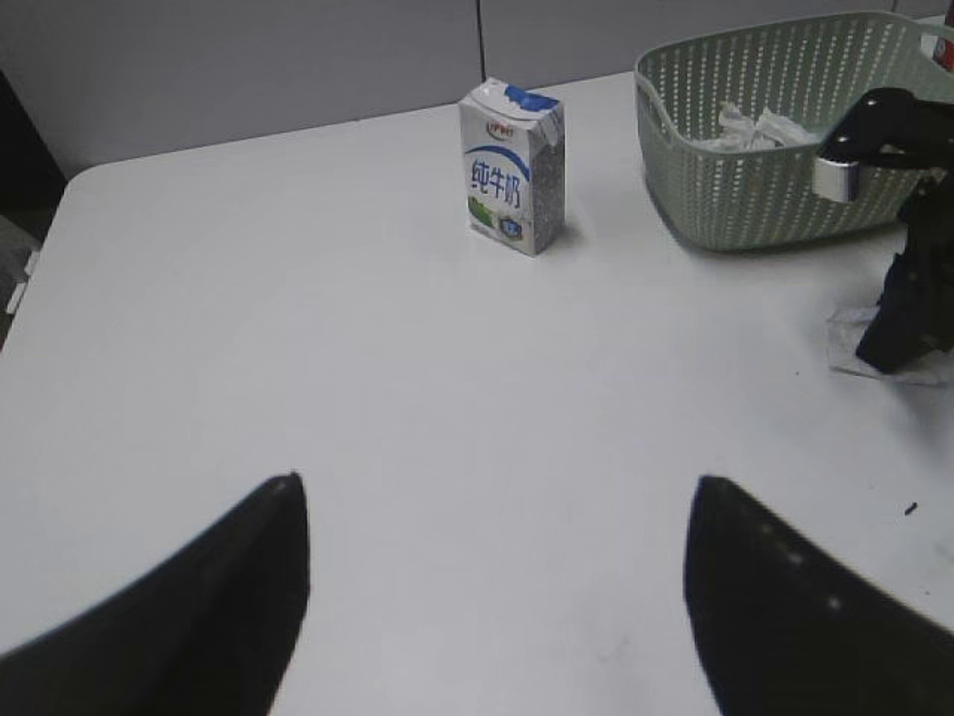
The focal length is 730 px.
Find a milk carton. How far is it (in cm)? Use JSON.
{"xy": [512, 127], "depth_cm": 45.8}
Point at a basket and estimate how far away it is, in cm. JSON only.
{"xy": [807, 70], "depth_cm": 58.4}
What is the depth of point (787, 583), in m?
0.09
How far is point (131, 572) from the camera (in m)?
0.38
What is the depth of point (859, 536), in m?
0.36
